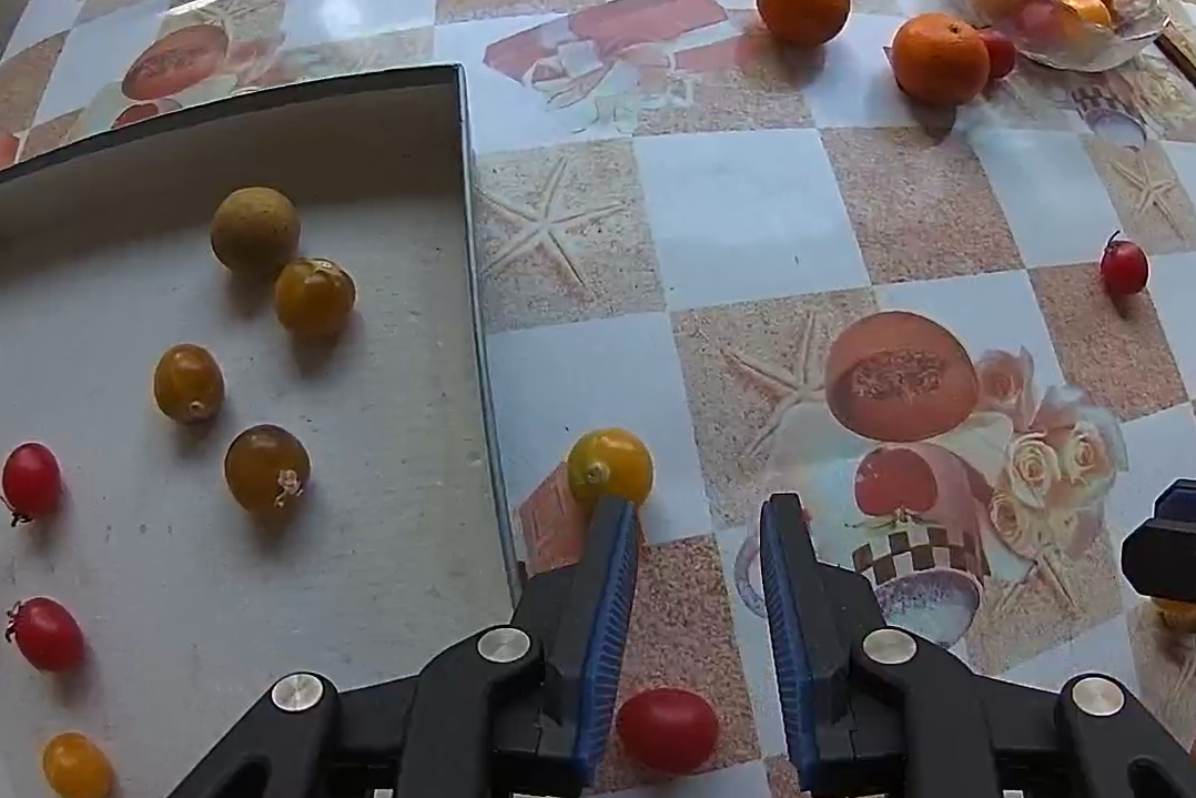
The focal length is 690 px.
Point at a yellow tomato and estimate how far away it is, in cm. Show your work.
Location: (608, 466)
Edges: (566, 466), (652, 467)
Size in pixels = sqrt((652 - 566)^2 + (467 - 466)^2) = 86 px
Actual size ≈ 2.1 cm
Depth = focal length * actual size / size in pixels = 690 * 2.1 / 86 = 16.8 cm
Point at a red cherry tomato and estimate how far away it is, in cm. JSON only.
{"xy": [667, 730], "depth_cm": 14.0}
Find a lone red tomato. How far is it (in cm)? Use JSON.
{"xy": [1124, 266], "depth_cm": 22.2}
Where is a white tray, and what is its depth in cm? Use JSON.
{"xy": [406, 292], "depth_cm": 18.3}
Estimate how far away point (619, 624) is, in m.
0.096
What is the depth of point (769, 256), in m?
0.211
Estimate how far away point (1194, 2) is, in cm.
35.5
